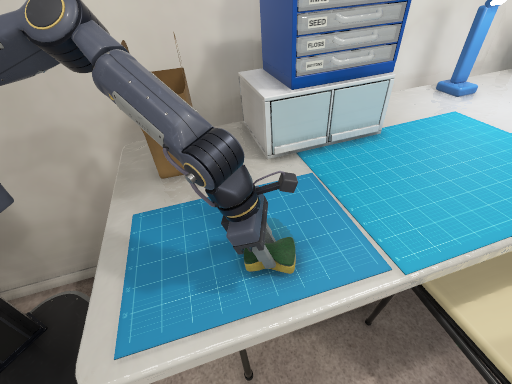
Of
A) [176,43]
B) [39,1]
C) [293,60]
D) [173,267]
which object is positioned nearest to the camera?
[39,1]

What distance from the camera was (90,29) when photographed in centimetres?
36.9

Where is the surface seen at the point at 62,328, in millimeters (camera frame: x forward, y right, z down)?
(930, -703, 496)

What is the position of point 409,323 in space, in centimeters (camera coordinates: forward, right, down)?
(109.5, 65.6, 56.2)

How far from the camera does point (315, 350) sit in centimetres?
104.1

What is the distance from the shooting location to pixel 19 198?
3.410 ft

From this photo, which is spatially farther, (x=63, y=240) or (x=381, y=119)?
(x=63, y=240)

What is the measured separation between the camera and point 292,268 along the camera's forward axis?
0.47 meters

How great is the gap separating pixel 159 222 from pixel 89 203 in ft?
2.42

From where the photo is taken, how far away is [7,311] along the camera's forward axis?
81.9cm

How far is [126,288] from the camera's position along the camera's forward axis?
482 mm

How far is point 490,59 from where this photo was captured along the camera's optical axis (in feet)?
4.37

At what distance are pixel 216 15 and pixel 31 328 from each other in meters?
1.26

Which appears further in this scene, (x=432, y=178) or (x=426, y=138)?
(x=426, y=138)

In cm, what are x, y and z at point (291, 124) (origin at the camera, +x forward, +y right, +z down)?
(74.8, 10.4, -19.7)

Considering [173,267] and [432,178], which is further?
[432,178]

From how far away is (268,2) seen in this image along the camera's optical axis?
2.326 ft

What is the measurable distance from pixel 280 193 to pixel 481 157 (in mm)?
587

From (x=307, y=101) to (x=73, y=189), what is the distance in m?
1.02

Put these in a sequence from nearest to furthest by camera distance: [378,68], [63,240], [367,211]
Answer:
[367,211], [378,68], [63,240]

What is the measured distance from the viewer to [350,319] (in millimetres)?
1125

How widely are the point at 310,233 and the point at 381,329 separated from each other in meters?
0.83

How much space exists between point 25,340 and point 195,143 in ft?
3.49
